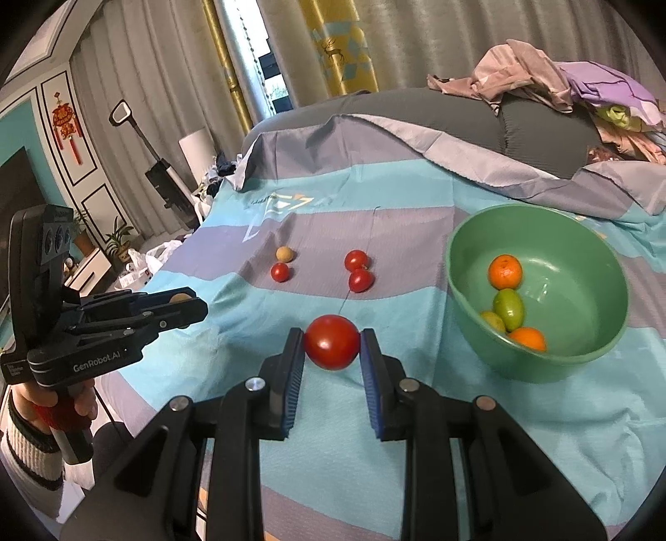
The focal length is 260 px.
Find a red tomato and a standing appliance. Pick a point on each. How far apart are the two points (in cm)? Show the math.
Red tomato: at (331, 347), depth ≈ 11.1 cm
Standing appliance: at (162, 183), depth ≈ 115.2 cm
Gap in the image plane ≈ 111.5 cm
Depth gap = 115.2 - 11.1 = 104.1 cm
Straight-line distance = √(gap in the image plane² + depth gap²) = √(111.5² + 104.1²) = 152.5 cm
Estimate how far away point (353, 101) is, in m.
0.56
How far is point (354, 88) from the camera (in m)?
0.83
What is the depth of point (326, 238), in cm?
40.9
